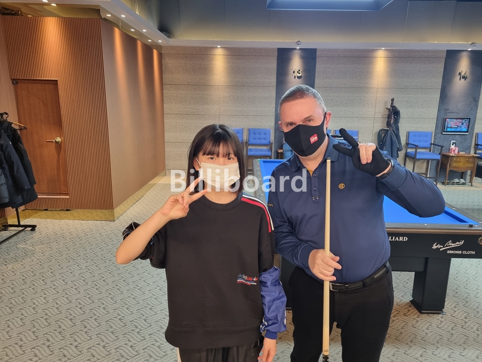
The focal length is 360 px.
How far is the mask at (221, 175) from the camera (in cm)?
122.5
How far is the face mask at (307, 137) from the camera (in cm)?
122.5
